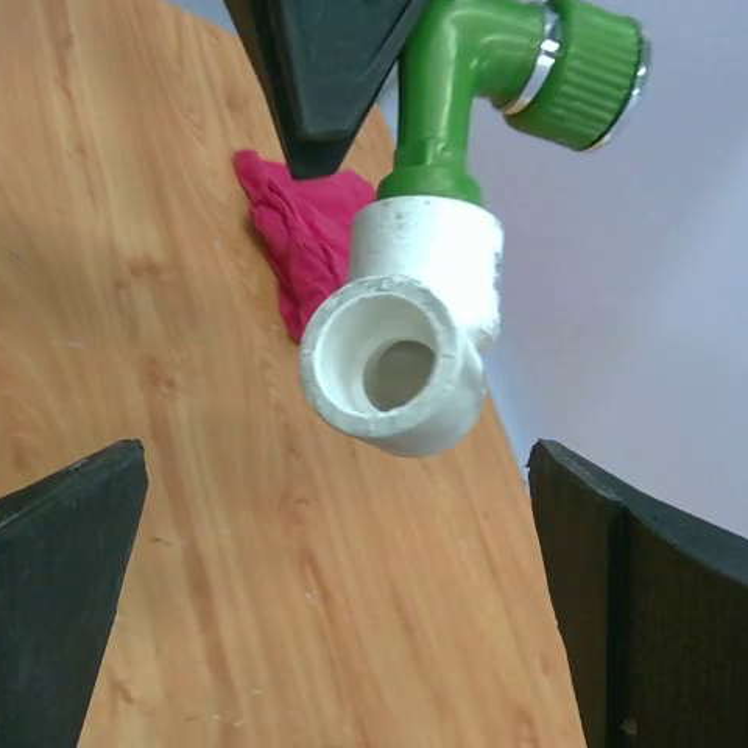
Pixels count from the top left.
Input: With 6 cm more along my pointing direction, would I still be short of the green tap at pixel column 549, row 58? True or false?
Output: true
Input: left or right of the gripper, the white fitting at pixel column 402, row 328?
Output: right
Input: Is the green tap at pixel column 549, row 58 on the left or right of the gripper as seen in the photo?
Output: right
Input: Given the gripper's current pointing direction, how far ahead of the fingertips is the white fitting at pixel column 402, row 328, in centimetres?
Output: 1.8 cm
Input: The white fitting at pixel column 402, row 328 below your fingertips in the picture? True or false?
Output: false
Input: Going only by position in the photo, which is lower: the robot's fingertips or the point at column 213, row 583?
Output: the point at column 213, row 583
